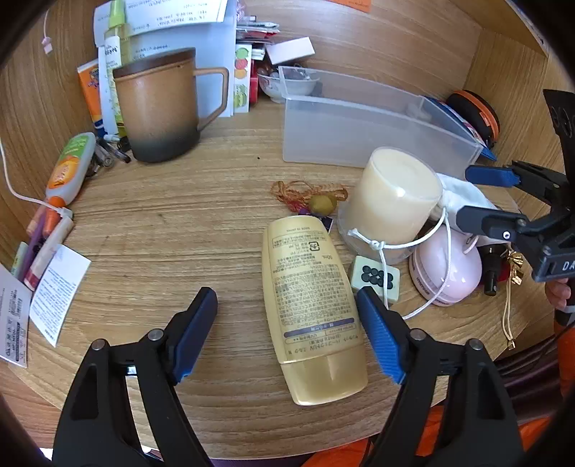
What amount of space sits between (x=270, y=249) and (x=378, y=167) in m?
0.083

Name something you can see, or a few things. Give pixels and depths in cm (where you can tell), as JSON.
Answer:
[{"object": "yellow lotion tube", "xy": [309, 305], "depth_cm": 9.9}, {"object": "clear plastic bin", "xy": [359, 122]}, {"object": "sunscreen tube", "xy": [68, 169]}, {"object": "mahjong tile", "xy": [376, 277], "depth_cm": 12.9}, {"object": "tasselled charm", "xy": [313, 198], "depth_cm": 17.3}, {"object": "brown lidded mug", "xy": [162, 108], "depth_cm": 15.6}]

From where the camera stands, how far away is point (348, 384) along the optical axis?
8.1 cm

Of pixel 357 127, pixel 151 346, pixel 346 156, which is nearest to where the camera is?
pixel 151 346

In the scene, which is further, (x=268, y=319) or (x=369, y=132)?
(x=369, y=132)

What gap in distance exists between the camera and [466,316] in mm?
129

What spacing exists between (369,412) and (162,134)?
0.276 metres

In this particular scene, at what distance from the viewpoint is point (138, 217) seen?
0.513ft

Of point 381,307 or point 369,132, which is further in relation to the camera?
point 369,132

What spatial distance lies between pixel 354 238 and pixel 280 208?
0.064 meters

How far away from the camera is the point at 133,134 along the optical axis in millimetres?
165

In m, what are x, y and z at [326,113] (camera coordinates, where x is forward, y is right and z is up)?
(0.172, 0.034, 0.105)

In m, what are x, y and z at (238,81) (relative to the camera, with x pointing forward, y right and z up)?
(0.250, -0.068, 0.211)

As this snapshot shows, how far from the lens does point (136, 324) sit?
0.348ft

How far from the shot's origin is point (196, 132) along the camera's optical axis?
8.29 inches

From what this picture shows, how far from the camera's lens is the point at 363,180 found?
14.1 centimetres

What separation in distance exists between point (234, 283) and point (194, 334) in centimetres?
5.7

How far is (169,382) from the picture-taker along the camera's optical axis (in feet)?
0.162
